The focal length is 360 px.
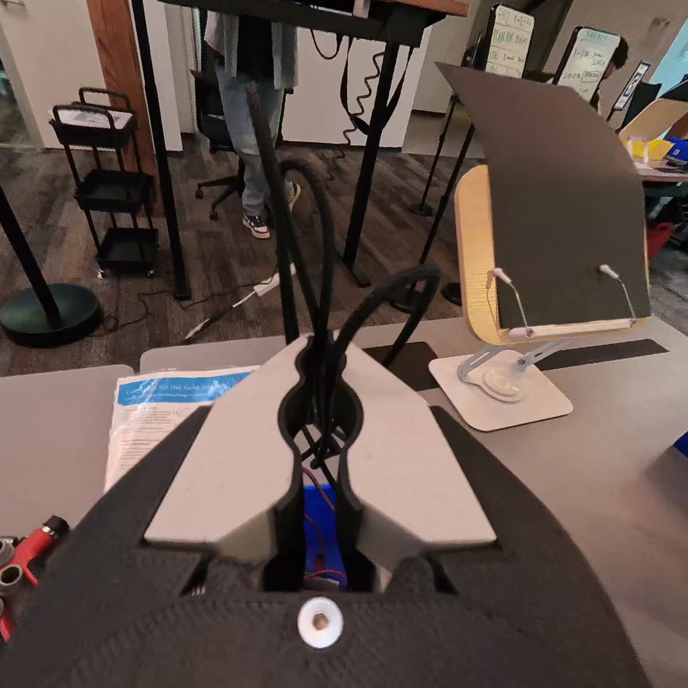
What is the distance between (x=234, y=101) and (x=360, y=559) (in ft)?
7.437

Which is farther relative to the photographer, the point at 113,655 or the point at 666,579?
the point at 666,579

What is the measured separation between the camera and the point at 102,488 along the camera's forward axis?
410mm

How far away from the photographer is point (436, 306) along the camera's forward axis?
220.2 centimetres

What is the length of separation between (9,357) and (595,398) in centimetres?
192.1

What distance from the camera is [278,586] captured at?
1.115 ft

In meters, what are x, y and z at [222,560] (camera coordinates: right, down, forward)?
(-0.021, 0.037, 0.056)

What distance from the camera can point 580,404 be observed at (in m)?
0.669

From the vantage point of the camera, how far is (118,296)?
69.12 inches

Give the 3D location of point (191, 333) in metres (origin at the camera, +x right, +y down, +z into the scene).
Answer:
(-0.713, -0.038, 1.618)

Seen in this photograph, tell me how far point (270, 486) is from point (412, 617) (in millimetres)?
35

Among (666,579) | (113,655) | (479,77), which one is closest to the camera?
(113,655)

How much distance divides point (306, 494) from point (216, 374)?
0.978 ft

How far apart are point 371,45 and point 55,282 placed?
362.9 cm

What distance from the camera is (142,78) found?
2060mm

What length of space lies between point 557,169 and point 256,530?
652 mm

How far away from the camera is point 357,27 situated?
1.389 metres

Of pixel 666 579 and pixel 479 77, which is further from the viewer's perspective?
pixel 479 77

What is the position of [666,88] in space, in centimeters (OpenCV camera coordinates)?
(425.6, -335.3, 539.5)

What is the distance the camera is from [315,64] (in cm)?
389.5

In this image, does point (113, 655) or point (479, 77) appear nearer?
point (113, 655)

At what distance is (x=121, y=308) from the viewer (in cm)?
169.3

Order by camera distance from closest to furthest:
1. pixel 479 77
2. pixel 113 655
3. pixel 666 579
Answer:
pixel 113 655
pixel 666 579
pixel 479 77
